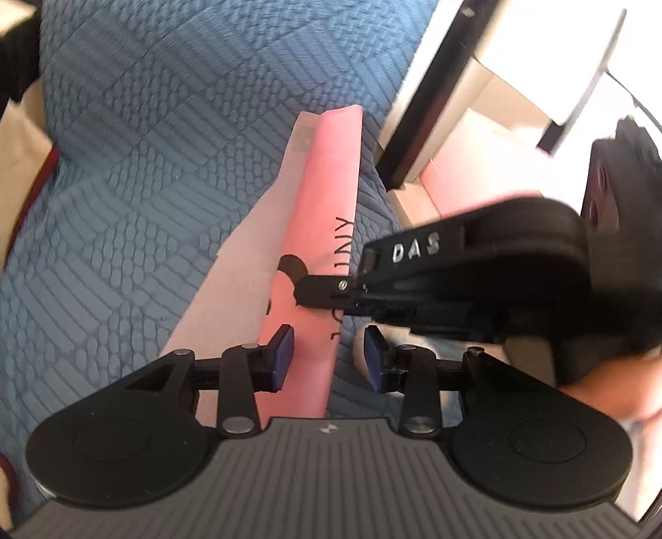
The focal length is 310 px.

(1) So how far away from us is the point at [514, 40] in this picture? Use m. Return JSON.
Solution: {"estimate_m": 0.251}
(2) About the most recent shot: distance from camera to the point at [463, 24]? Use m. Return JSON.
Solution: {"estimate_m": 0.220}
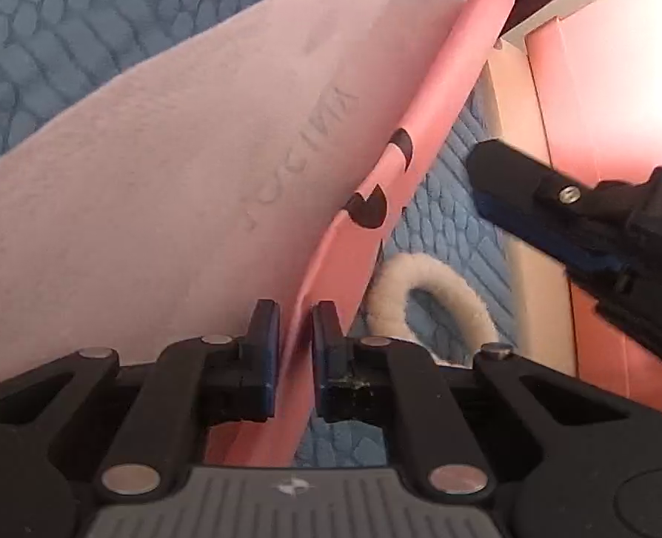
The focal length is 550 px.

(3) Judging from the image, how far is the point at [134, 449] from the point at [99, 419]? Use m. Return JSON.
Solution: {"estimate_m": 0.020}
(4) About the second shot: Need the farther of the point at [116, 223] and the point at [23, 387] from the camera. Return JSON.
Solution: {"estimate": "point at [116, 223]"}
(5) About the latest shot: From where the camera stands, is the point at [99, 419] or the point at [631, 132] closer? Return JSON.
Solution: {"estimate": "point at [99, 419]"}
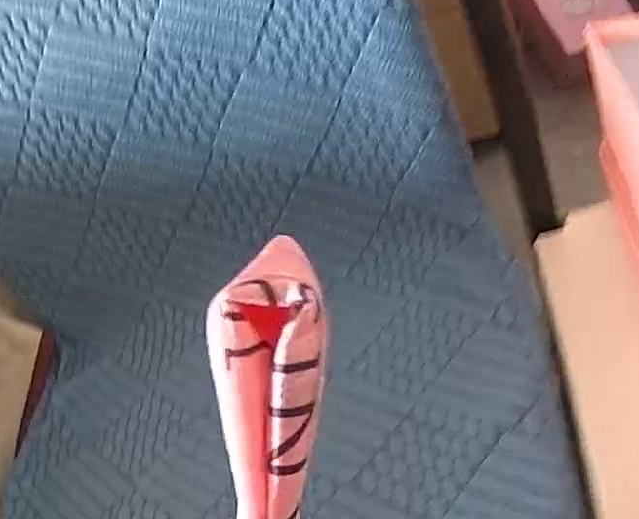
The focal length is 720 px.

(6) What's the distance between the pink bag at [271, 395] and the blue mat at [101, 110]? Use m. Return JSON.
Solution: {"estimate_m": 0.356}
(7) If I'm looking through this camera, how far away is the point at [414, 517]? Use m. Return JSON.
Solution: {"estimate_m": 0.324}
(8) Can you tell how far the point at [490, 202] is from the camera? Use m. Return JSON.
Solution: {"estimate_m": 0.450}
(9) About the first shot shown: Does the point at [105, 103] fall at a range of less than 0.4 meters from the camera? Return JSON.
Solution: {"estimate": true}
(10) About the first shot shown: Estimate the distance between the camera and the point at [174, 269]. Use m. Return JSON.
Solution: {"estimate_m": 0.210}
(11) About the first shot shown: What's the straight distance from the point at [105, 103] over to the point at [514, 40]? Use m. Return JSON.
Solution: {"estimate_m": 0.441}
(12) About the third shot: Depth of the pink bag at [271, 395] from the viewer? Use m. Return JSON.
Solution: {"estimate_m": 0.108}
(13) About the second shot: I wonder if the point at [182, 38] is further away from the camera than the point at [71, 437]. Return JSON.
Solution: {"estimate": true}
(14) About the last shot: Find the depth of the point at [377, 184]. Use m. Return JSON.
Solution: {"estimate_m": 0.450}
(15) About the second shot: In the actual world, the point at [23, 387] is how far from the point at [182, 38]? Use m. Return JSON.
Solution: {"estimate_m": 0.140}
